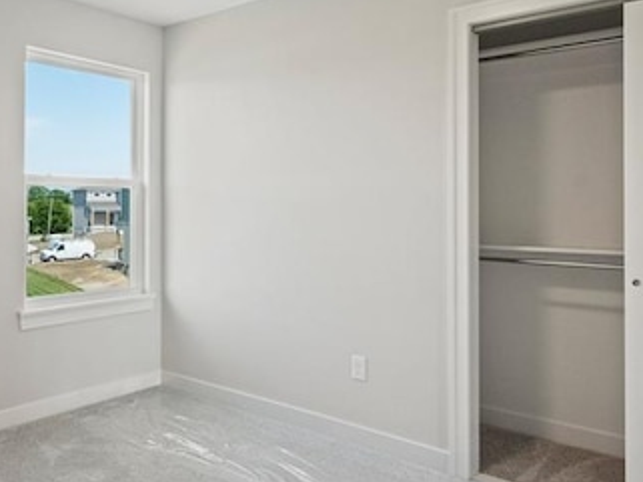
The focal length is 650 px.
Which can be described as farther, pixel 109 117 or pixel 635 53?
pixel 109 117

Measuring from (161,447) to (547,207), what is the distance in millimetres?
2357

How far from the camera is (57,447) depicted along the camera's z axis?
3.09 m

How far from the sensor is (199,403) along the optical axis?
3921mm

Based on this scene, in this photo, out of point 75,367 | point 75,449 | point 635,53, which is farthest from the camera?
point 75,367

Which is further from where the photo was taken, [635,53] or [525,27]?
[525,27]

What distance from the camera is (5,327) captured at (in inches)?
131

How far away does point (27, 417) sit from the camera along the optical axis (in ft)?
11.2

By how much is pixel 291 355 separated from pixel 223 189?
3.51ft

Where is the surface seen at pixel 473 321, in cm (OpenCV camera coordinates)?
(66, 35, 308)

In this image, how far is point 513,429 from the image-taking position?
380 cm

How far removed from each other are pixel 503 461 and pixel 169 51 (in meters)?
3.06

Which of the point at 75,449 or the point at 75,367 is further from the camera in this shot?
the point at 75,367

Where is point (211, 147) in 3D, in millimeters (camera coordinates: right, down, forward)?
(-690, -583, 3967)

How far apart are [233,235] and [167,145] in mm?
823

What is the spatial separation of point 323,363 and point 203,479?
3.10 ft

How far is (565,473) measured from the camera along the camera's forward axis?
3199mm

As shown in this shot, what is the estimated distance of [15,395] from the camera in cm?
337

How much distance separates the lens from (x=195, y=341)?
4.10m

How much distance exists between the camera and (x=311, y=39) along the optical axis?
11.5 ft

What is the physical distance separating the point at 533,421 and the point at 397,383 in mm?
926

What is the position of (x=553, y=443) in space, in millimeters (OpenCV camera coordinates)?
(1168, 1035, 3626)

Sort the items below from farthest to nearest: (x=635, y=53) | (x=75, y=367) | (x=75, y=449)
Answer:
(x=75, y=367) > (x=75, y=449) > (x=635, y=53)
